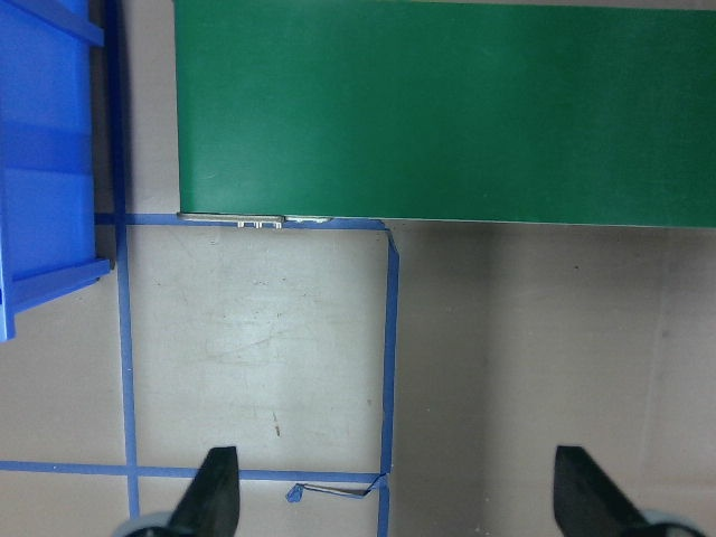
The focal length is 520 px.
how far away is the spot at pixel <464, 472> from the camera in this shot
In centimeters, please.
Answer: 48.9
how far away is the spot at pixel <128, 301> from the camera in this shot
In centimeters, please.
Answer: 46.8
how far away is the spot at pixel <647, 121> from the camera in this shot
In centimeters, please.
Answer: 36.8
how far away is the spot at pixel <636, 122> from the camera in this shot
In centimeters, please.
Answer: 36.9
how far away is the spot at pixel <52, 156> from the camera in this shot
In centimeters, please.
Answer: 38.6
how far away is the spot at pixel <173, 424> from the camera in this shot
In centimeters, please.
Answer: 48.7
